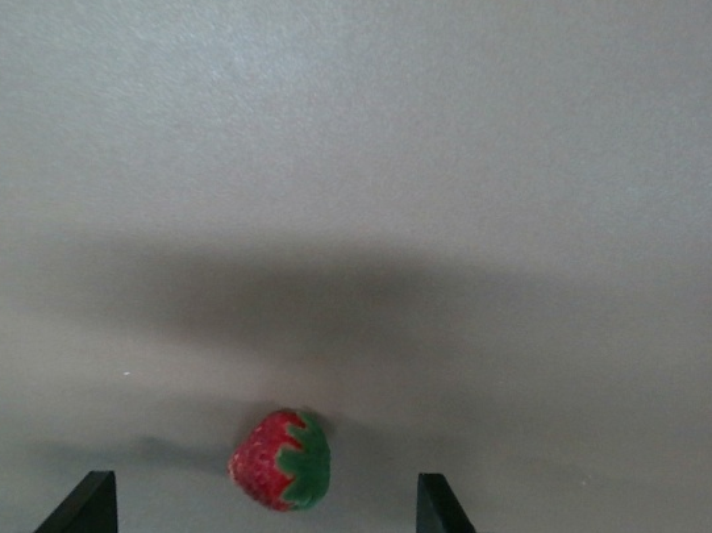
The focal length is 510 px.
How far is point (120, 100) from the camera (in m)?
0.153
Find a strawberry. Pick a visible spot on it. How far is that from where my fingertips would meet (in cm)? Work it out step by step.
Where the fingertips would meet: pixel (268, 484), depth ≈ 16.4 cm
Strawberry: pixel (279, 466), depth ≈ 15.3 cm
Ahead = object depth − fingertip depth = 15.3 − 16.4 = -1.1 cm
Right of the fingertips ≈ 0.4 cm
Down from the fingertips ≈ -1.0 cm
Total distance = √(ahead² + right² + down²) = √((-1.1)² + 0.4² + (-1.0)²) = 1.5 cm
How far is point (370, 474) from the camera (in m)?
0.184
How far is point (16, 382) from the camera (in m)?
0.171
